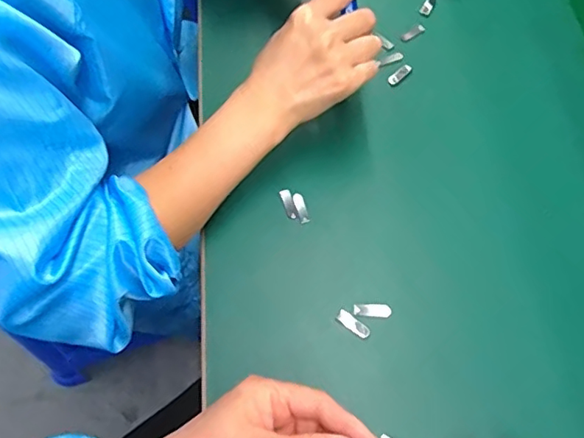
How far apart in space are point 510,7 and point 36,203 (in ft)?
1.632

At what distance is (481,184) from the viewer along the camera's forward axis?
48.4 centimetres

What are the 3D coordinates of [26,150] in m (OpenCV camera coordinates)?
(-0.169, -0.044, 0.349)

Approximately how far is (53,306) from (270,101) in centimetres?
21.7

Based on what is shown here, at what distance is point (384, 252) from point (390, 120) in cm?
13.5

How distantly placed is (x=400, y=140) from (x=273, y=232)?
15.1cm

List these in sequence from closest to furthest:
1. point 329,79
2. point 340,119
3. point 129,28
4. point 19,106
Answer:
point 19,106 → point 329,79 → point 129,28 → point 340,119

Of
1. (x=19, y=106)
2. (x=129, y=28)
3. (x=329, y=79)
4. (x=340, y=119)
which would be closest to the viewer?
(x=19, y=106)

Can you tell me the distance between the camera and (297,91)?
0.418 m

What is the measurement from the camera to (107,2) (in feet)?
1.387

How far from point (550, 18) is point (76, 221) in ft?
1.652

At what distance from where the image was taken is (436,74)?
1.757 feet

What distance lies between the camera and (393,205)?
0.477 meters

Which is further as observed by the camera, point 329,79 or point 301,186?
point 301,186

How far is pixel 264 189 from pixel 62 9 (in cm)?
20.5

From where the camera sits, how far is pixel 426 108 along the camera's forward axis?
1.706 ft

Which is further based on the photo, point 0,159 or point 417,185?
point 417,185

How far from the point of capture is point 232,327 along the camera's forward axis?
426 millimetres

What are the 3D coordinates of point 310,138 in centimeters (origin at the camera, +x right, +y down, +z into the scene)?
(1.7, -7.4, 49.5)

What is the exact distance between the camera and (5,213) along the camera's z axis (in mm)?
353

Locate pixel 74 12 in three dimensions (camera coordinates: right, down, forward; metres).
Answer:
(-0.140, -0.132, 0.347)

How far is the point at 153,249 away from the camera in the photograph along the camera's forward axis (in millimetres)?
388

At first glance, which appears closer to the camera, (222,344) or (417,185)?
(222,344)
